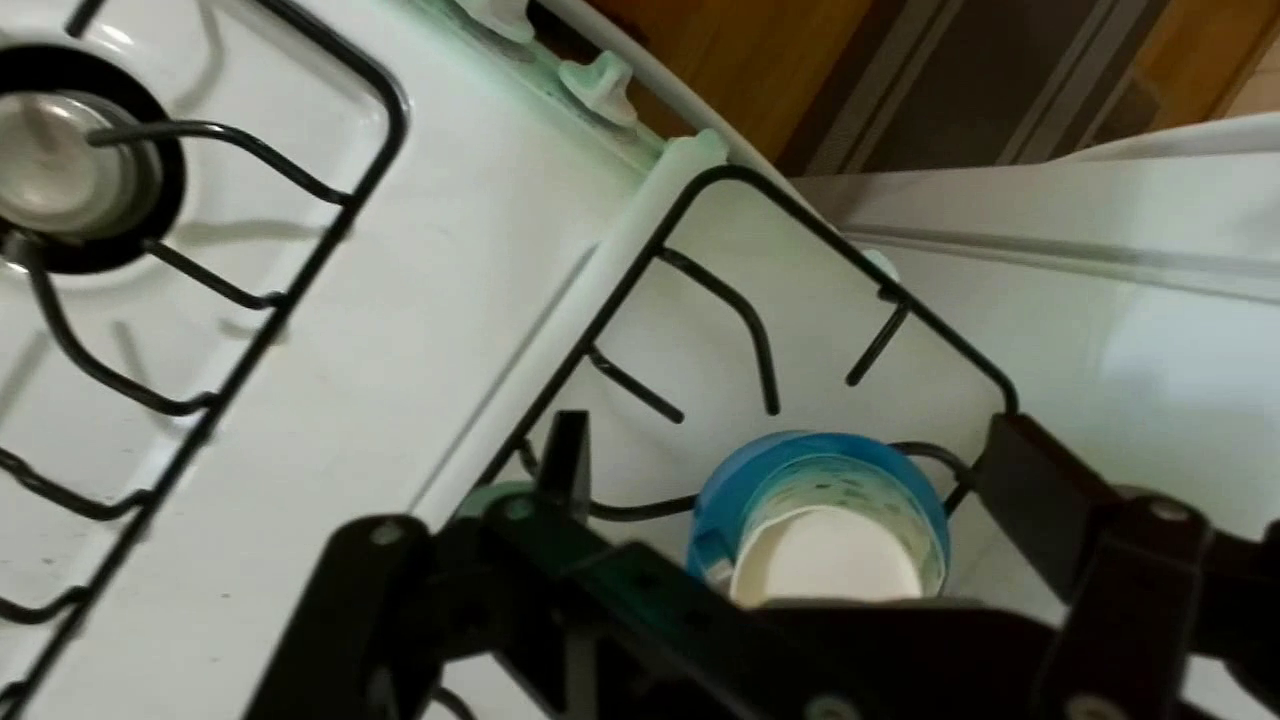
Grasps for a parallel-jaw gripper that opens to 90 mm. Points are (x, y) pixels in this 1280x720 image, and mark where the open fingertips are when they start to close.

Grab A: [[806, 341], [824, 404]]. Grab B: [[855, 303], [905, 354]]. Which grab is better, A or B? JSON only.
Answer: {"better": "B", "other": "misses"}

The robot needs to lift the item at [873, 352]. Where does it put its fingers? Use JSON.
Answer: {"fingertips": [[853, 317], [895, 350]]}

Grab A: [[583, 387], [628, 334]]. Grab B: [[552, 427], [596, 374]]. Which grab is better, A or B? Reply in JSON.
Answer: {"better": "A", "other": "finger_hits_object"}

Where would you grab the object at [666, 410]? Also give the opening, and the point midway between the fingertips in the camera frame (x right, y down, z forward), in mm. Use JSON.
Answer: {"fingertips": [[613, 399], [645, 354]], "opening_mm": 28, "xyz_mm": [-8, 7, 364]}

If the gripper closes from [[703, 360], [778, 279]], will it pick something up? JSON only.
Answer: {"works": true}

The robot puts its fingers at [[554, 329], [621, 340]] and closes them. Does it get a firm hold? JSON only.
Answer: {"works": false, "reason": "blocked"}

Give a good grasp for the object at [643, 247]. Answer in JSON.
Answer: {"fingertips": [[655, 288], [695, 240]]}

